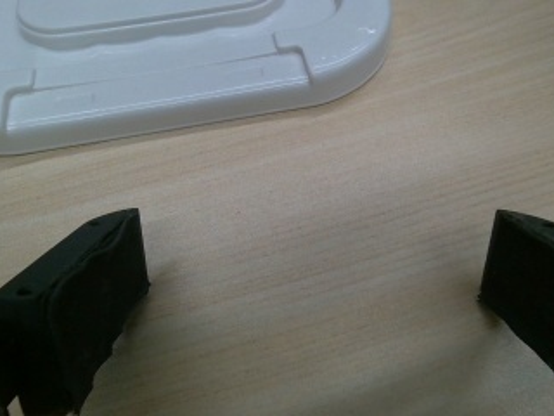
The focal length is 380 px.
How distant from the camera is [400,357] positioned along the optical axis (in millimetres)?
93

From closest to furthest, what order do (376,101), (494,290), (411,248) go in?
(494,290) < (411,248) < (376,101)

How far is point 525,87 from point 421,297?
0.090 meters

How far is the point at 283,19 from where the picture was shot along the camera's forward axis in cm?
13.9

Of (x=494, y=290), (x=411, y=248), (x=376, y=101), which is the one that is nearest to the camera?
(x=494, y=290)

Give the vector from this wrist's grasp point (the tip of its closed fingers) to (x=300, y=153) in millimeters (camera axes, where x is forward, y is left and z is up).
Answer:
(8, 3, 25)

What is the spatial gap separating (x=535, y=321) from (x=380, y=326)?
0.035 meters

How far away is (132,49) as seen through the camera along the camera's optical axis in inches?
5.26

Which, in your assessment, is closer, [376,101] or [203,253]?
[203,253]

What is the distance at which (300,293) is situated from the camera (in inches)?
3.98

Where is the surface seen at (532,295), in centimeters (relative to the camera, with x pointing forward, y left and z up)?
(7.4, -5.1, -1.8)

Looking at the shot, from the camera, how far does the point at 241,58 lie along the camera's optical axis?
0.128 metres

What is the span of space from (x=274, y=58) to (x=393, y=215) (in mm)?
64

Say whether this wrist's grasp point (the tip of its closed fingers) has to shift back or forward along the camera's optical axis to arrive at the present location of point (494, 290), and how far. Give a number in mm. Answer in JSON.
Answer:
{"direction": "back", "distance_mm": 29}

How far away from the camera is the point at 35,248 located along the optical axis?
108 millimetres

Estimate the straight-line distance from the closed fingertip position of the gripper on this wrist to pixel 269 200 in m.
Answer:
0.016

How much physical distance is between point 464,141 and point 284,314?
3.21 inches

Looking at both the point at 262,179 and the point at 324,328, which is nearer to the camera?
the point at 324,328

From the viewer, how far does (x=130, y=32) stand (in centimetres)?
13.2

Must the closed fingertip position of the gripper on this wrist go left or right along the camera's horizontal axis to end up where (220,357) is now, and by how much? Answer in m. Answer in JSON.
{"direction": "left", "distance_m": 0.025}

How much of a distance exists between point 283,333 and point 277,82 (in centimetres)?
7.6

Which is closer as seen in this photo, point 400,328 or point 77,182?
point 400,328

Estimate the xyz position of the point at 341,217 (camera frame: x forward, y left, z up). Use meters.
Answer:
(0.111, -0.019, -0.003)

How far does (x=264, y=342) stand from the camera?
0.314 ft

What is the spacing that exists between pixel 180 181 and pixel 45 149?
0.047 meters

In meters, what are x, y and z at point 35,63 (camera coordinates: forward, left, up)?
(0.133, 0.085, 0.051)

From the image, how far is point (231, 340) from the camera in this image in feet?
0.314
